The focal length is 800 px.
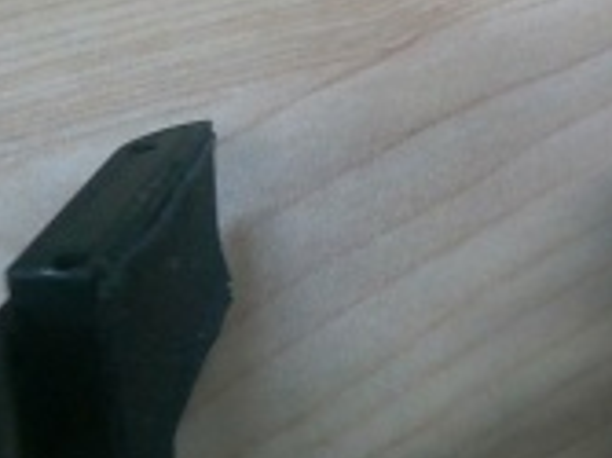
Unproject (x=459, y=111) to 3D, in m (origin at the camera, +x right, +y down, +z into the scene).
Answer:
(0.022, -0.017, 0.113)

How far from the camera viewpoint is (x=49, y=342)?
0.066 metres

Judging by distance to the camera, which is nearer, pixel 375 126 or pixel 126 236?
pixel 126 236

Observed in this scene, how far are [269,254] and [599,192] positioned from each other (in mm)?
46

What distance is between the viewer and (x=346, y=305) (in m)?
0.104

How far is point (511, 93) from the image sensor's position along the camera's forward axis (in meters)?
0.113

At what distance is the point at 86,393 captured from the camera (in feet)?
0.220

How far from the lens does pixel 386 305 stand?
104 millimetres

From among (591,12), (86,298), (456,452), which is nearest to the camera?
(86,298)

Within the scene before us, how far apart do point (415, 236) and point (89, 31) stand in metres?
0.059

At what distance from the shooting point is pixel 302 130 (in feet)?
0.374

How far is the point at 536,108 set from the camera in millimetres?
112

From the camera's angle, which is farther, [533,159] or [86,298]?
[533,159]

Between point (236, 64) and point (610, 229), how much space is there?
0.193 feet

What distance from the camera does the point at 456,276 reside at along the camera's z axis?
0.104 meters

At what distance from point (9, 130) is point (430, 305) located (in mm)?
65

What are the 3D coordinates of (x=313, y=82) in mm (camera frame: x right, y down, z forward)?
(1, -22, 117)

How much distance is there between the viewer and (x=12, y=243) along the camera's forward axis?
11.1 cm

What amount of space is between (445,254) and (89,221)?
50mm

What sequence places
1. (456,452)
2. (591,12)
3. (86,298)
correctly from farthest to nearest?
1. (591,12)
2. (456,452)
3. (86,298)

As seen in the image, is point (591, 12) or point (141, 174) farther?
point (591, 12)

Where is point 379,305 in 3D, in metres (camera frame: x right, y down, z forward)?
(0.010, 0.010, 0.104)

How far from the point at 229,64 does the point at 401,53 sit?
1.01 inches
